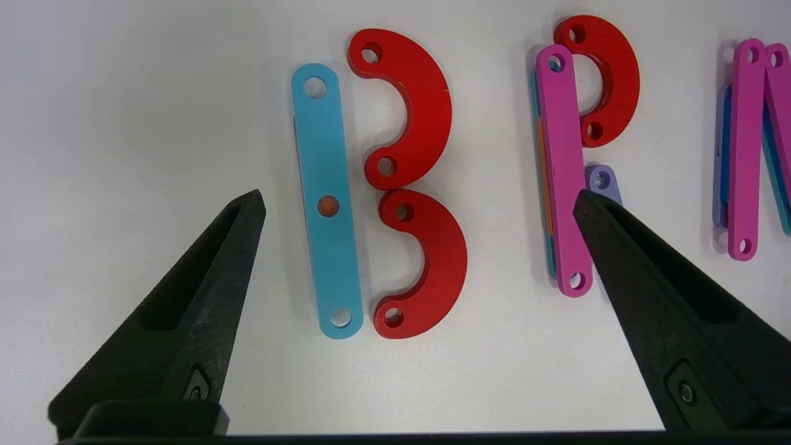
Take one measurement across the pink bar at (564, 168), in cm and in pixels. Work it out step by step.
Physical span: about 13.0 cm
Opposite edges: (552, 45), (578, 296)
Apparent span = sqrt((578 - 552)^2 + (296 - 45)^2) = 252 px
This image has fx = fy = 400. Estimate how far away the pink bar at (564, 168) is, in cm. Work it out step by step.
Depth = focal length * physical span / apparent span = 400 * 13.0 / 252 = 20.6 cm
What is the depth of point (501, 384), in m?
0.22
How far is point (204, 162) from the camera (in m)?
0.17
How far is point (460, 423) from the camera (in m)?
0.21
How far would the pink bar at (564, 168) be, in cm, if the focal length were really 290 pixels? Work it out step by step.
Depth = focal length * physical span / apparent span = 290 * 13.0 / 252 = 15.0 cm
